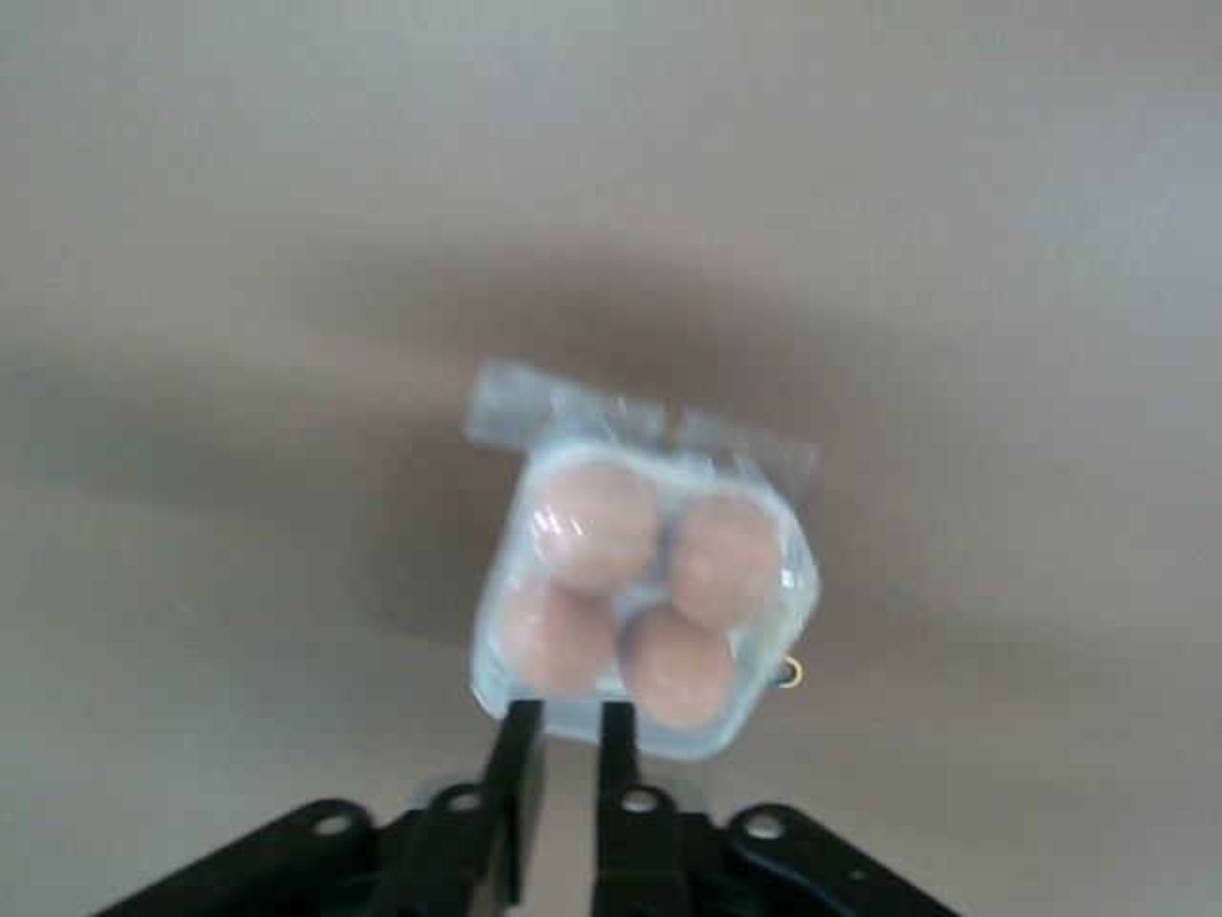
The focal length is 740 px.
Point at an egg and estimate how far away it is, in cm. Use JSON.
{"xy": [676, 663], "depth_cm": 26.4}
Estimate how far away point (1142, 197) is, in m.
0.267
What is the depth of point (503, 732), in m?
0.146
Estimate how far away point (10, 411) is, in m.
0.257
